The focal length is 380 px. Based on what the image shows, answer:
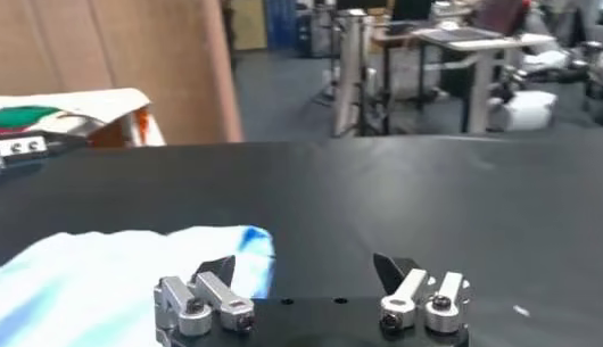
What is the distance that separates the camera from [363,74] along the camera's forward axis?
7.531 ft

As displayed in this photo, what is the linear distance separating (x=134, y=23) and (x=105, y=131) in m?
0.77

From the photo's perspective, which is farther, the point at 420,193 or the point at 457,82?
the point at 457,82

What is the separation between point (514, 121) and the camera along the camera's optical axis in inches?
103.42

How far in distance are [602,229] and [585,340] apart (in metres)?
0.16

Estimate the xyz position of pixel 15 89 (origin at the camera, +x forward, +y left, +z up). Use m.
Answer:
(2.042, 1.623, 0.477)

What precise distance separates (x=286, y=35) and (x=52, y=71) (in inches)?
202.09

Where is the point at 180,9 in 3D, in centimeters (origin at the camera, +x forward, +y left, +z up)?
(183.6, 60.5, 81.5)

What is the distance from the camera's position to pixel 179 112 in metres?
2.03

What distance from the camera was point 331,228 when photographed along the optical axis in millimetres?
432

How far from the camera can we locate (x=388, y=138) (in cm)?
65.4

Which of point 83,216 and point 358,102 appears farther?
point 358,102

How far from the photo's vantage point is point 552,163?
20.75 inches

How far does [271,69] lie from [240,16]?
170.8 cm

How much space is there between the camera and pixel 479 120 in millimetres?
1703

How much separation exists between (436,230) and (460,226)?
0.03 meters

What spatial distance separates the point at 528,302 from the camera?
316mm

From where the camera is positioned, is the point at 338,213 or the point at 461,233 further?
the point at 338,213

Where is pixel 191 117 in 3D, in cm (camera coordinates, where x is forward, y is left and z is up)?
(207.9, 61.7, 31.2)

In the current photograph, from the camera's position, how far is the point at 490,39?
4.912ft

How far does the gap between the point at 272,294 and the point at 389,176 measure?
261 mm

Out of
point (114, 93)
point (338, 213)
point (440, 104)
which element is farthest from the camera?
point (440, 104)

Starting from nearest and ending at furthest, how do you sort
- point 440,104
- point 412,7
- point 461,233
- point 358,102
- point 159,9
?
point 461,233, point 159,9, point 358,102, point 412,7, point 440,104
